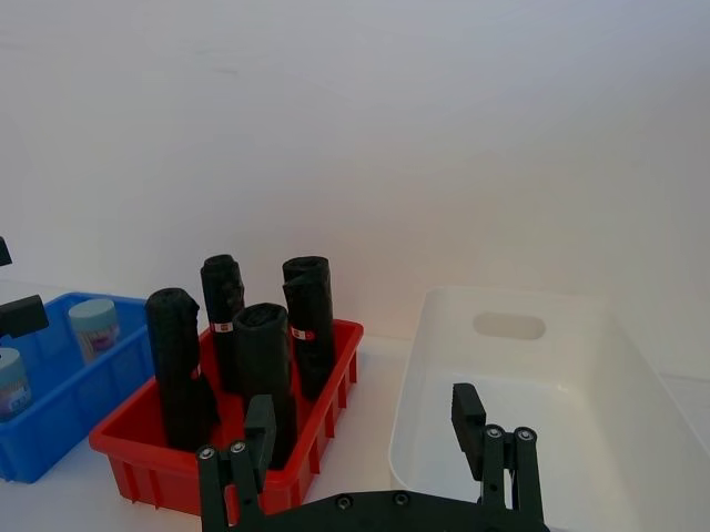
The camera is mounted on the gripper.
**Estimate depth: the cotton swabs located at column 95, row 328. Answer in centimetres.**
Around 51.6 centimetres.

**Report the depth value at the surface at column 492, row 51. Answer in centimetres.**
Around 45.2 centimetres.

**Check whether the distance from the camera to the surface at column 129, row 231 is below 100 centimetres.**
Yes.

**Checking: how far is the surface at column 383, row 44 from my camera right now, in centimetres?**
Around 48.0 centimetres.

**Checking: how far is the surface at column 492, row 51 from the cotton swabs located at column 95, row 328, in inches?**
Around 21.4 inches.

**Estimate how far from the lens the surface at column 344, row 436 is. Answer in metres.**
Around 0.446 metres.

